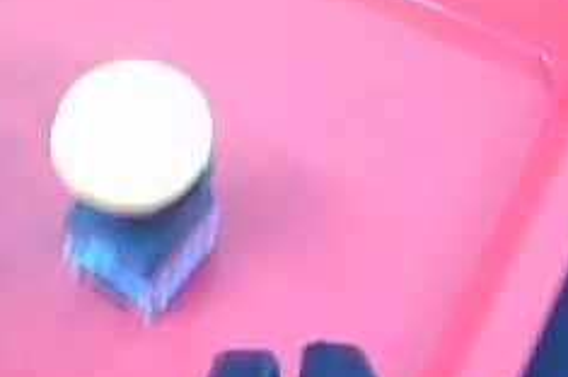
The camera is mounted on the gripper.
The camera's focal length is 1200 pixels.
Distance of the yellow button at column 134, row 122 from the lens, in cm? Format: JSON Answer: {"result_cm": 29.3}
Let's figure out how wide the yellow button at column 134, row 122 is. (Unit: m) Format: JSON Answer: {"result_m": 0.038}
